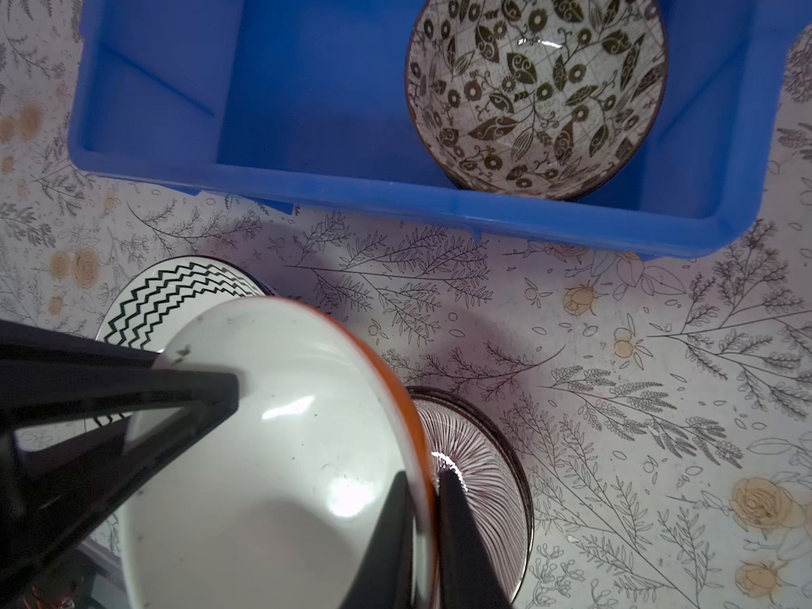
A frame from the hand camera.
<question>Does the right side of the frame lie nearer to the blue plastic bin at (241, 93) than the left side does?</question>
<answer>No.</answer>
<question>Suppose a toy car drives from the blue plastic bin at (241, 93) straight to the photo's right side. Does it have to cross the middle of the photo?</question>
<answer>Yes.</answer>
